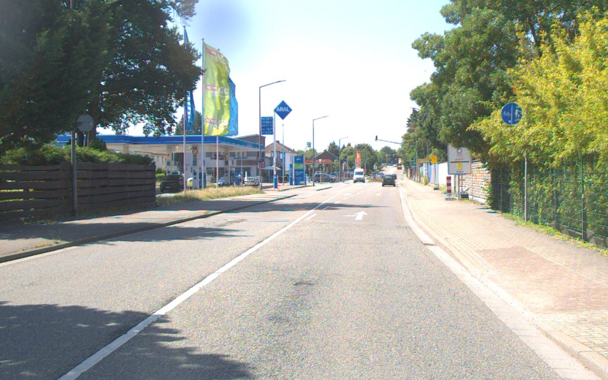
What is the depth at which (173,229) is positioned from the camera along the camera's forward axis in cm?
2140

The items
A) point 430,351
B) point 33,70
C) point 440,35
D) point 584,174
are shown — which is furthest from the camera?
point 440,35

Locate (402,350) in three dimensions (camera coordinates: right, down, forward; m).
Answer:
(0.89, 1.38, 6.45)

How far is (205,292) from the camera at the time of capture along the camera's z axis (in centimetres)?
965

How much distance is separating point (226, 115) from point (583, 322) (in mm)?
42321

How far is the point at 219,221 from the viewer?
24.6 m

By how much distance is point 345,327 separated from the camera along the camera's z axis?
7387 mm

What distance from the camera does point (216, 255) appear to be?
1409cm

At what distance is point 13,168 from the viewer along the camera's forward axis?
23377 millimetres

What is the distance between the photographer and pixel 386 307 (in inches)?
335

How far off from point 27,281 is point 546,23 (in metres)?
20.0

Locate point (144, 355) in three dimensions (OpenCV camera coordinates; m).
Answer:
(-1.40, 1.39, 6.44)

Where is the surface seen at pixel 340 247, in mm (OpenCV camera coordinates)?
(780, 1175, 15204)

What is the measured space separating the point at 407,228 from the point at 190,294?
11.4m

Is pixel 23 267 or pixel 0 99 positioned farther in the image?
pixel 0 99

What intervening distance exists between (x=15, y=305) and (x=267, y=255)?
18.4 feet

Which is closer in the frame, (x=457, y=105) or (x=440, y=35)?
(x=457, y=105)

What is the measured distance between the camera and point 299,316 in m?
7.96

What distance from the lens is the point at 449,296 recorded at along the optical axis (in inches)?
360

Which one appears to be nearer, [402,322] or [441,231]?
[402,322]

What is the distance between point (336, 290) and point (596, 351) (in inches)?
167

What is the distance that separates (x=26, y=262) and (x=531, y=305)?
9.39 metres

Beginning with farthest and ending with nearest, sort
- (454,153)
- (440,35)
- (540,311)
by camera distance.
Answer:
(454,153) → (440,35) → (540,311)
